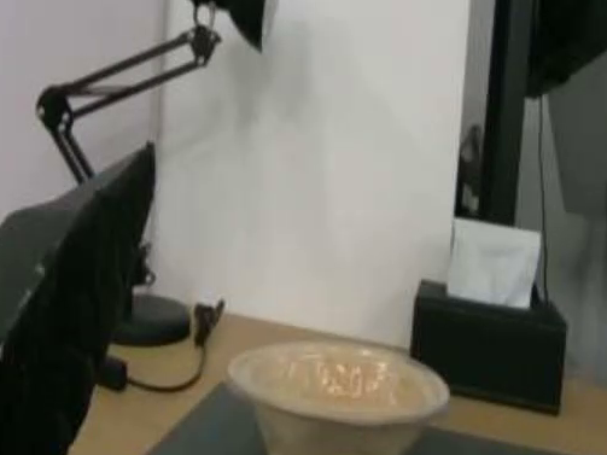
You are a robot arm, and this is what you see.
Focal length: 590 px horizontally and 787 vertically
Operator: What's the distance to point 426,202 from the camera position?
a: 434 mm b: 2078 mm c: 950 mm
Robot: c
Operator: Point 157,413 is how far from the camera?
a: 643 mm b: 326 mm
Robot: a
Operator: Length of the straight line joining point 157,413 and point 426,202?
a: 1082 mm b: 502 mm
Robot: b
